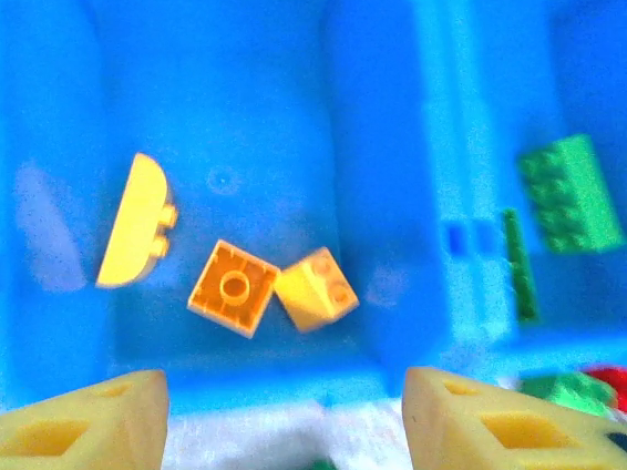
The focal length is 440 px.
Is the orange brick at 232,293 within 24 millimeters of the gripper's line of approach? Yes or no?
No

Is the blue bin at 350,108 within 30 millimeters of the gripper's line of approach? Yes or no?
No

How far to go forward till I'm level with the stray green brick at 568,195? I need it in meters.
The stray green brick at 568,195 is 0.157 meters ahead.

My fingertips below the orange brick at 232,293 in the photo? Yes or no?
Yes.

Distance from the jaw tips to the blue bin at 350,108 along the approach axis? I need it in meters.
Still 0.156 meters.

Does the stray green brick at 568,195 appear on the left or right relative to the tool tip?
For the stray green brick at 568,195, it's right.

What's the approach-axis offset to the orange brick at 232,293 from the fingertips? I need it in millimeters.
100 millimeters from the fingertips.

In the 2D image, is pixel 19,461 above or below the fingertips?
In the 2D image, pixel 19,461 is below the fingertips.

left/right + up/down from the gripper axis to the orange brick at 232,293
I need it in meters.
Move the gripper 0.024 meters left and 0.041 meters down.

